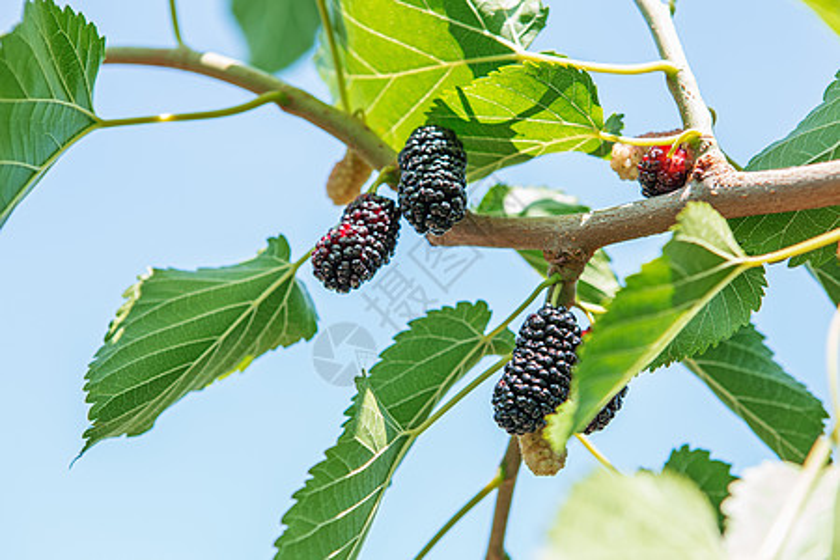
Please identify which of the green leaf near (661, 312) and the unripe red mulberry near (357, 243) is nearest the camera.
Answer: the green leaf
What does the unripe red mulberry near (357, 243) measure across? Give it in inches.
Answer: 0.5 inches
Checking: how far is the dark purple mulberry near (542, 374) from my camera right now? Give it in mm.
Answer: 266 millimetres
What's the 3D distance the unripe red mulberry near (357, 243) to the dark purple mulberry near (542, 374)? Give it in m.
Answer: 0.047 metres
